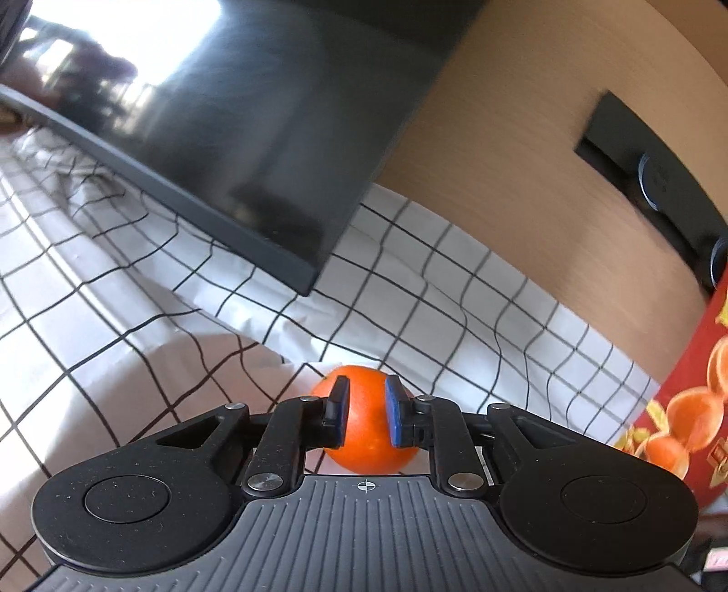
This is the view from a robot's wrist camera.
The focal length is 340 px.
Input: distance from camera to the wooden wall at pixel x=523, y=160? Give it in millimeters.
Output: 287 mm.
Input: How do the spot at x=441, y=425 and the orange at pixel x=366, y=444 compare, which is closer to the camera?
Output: The spot at x=441, y=425.
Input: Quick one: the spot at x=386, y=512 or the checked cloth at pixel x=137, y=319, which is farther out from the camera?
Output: The checked cloth at pixel x=137, y=319.
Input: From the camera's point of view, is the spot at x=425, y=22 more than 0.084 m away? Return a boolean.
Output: True
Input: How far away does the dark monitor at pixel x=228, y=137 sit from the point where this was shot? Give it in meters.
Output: 0.187 m.
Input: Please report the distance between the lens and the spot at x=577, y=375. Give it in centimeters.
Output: 32.7 cm.
